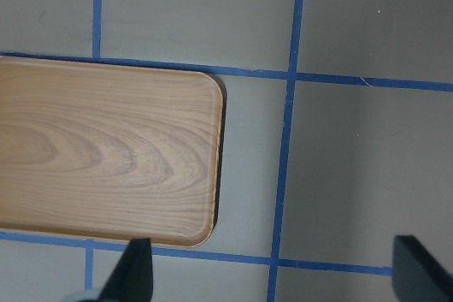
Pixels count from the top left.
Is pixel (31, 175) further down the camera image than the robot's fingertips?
No
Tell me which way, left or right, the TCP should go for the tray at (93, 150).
Left
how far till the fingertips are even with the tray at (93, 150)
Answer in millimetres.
Approx. 340 millimetres
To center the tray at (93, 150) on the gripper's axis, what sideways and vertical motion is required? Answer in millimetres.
200 millimetres left and 38 millimetres down
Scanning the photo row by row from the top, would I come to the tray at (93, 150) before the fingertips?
Yes
